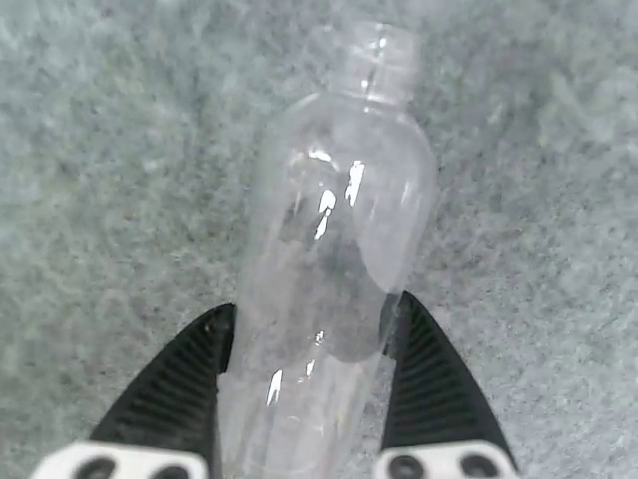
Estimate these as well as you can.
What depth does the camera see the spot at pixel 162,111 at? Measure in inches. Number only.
4.7

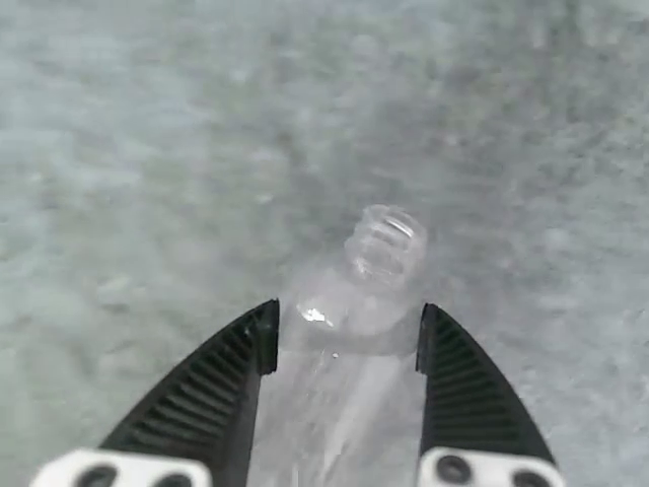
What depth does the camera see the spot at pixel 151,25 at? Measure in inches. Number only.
5.7

